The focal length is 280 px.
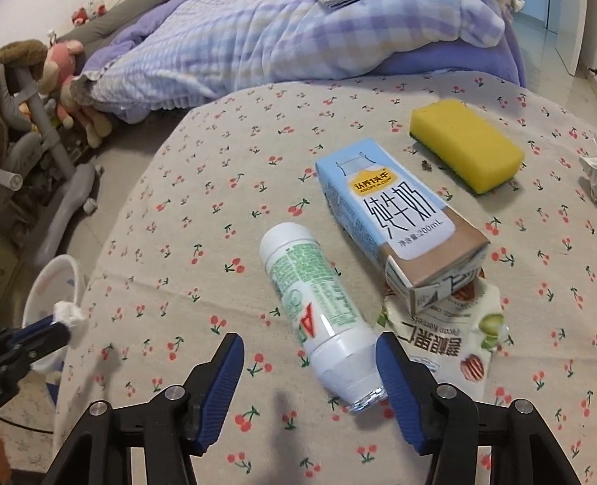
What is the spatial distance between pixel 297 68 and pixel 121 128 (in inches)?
58.50

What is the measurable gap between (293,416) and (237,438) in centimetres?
4.0

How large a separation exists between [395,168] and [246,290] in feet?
0.418

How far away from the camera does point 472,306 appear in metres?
0.126

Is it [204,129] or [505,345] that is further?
[204,129]

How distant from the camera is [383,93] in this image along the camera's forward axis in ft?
0.904

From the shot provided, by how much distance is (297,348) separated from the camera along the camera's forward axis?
15.9cm

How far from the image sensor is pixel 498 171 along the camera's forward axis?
0.512 ft

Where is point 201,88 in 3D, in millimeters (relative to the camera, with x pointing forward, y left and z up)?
(510, 210, 335)

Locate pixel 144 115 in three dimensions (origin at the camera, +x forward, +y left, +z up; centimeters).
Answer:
(93.3, 63.0, 53.4)

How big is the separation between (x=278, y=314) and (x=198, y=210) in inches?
5.25

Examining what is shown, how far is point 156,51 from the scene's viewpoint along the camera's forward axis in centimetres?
56.9

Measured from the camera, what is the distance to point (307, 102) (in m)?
0.300

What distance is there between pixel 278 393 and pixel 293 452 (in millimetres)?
38

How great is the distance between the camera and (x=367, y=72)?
11.77 inches

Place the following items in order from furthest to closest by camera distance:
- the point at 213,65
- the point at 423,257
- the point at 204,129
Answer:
the point at 213,65
the point at 204,129
the point at 423,257

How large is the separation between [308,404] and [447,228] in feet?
0.397

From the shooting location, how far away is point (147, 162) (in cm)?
98.8

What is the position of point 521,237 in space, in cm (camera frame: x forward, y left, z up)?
(15.7, -16.3, 0.8)

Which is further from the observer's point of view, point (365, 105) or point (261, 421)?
point (365, 105)

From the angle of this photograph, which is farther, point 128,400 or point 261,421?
point 128,400

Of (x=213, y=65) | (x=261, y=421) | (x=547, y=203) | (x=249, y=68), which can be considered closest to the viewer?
(x=261, y=421)

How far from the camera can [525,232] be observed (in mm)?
158
